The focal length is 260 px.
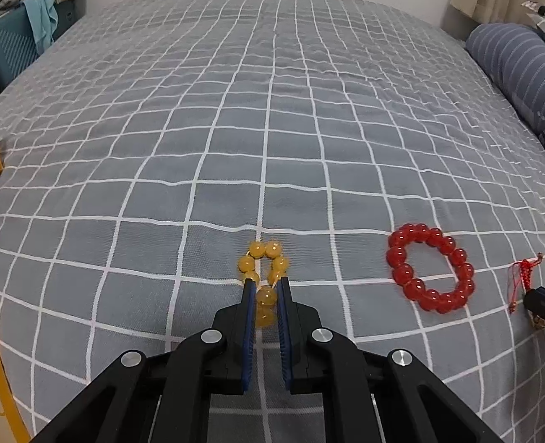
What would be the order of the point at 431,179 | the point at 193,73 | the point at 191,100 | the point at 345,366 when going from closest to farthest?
the point at 345,366, the point at 431,179, the point at 191,100, the point at 193,73

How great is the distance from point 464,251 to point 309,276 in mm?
127

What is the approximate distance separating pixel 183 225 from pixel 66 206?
10.9 cm

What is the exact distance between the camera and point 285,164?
0.658ft

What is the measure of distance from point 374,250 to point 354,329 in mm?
56

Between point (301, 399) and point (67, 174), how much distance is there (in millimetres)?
255

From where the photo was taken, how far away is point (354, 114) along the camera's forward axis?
10.36 inches

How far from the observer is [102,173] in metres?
0.181

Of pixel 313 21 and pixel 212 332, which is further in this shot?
pixel 313 21

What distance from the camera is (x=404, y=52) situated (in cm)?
47.6

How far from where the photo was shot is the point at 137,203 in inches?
6.49

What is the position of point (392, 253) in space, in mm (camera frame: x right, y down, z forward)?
(78, 21, 156)

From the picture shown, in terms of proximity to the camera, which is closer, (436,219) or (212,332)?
(212,332)

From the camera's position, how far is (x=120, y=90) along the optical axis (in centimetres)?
27.6

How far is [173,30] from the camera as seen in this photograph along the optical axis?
0.445 m

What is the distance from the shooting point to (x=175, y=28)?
0.453 meters

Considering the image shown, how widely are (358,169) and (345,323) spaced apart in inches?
5.14

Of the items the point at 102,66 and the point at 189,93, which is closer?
the point at 189,93

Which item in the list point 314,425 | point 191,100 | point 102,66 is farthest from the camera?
point 102,66

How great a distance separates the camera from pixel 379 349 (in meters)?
0.121

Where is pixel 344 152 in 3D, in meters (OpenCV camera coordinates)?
(0.064, -0.061, 0.219)

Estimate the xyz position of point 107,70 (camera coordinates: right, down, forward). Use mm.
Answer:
(-285, -266, 325)

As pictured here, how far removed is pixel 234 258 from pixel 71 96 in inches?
15.25
